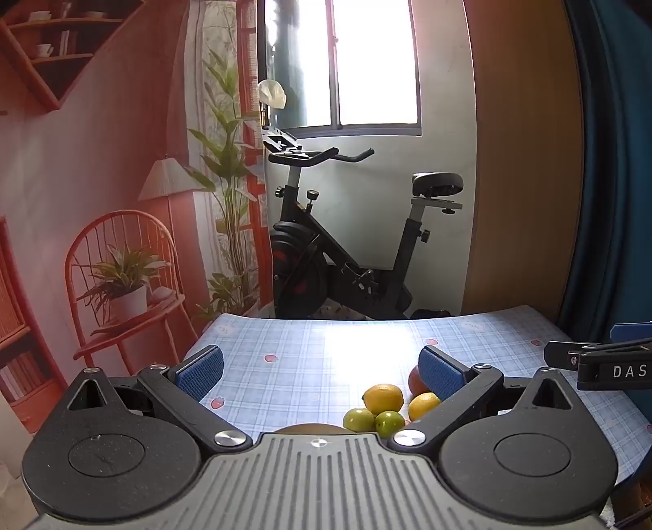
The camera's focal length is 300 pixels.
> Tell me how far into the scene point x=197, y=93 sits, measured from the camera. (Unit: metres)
0.866 metres
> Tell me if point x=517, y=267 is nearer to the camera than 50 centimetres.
No
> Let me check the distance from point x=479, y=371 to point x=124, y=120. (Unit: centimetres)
97.3 centimetres
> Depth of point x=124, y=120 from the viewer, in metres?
0.664 metres
